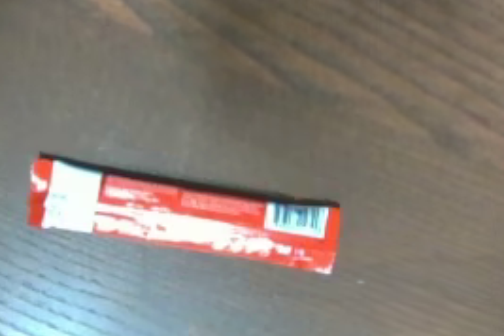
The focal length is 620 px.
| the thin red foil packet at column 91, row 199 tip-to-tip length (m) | 0.159 |
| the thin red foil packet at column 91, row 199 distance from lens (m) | 0.312 |
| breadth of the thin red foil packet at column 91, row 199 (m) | 0.033 |
